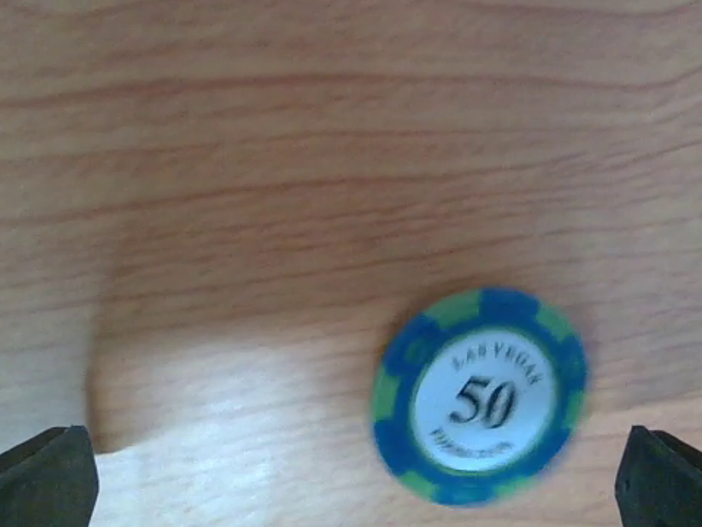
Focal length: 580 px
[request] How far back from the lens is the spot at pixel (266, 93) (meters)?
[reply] 0.087 meters.
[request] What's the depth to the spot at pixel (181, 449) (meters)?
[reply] Approximately 0.103 meters.
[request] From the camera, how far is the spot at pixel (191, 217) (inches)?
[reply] Approximately 3.6 inches.
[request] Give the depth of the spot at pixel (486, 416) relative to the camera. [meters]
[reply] Maybe 0.102 meters.
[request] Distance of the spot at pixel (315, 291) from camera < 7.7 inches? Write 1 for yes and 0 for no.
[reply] 1
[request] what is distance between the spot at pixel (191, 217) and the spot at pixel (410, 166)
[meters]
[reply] My estimate is 0.036 meters.
